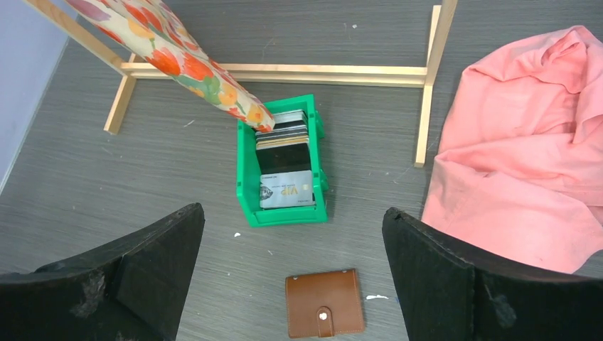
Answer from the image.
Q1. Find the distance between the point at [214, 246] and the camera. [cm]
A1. 50.9 centimeters.

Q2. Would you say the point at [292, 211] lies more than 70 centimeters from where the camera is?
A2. Nope.

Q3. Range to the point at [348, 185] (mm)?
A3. 478 millimeters.

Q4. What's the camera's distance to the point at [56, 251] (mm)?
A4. 593 millimeters.

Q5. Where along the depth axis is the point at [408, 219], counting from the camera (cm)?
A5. 11.9 centimeters.

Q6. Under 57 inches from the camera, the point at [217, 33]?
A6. Yep.

